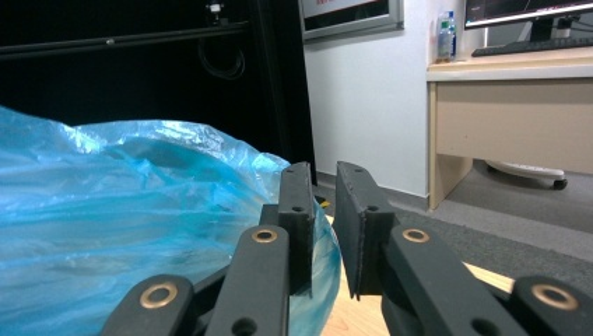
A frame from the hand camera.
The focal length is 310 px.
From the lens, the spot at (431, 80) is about 1.36 metres away.
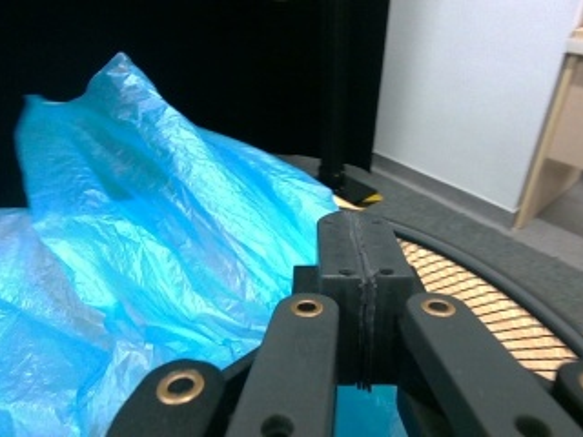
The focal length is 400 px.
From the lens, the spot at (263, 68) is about 1.58 metres away.
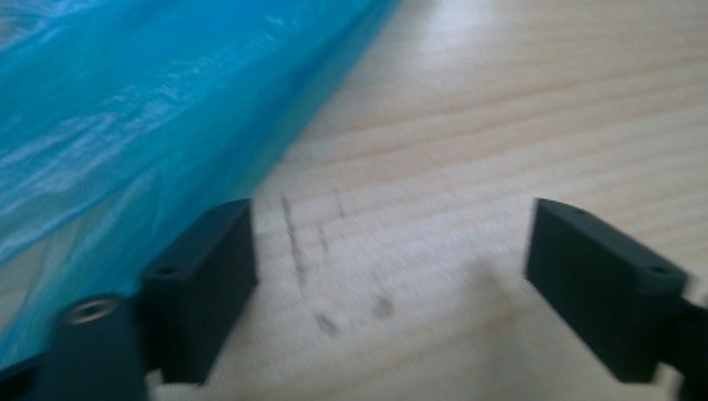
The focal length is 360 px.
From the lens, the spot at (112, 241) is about 0.10 metres away.
